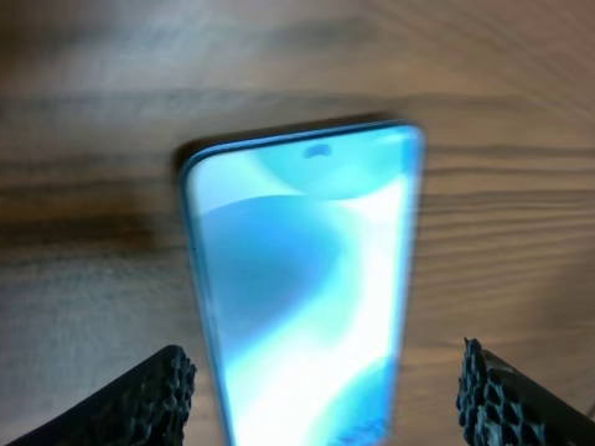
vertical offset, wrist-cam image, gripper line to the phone up 1.2 inches
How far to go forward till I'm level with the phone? about 1.4 inches
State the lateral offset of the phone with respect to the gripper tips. left 0.3 inches
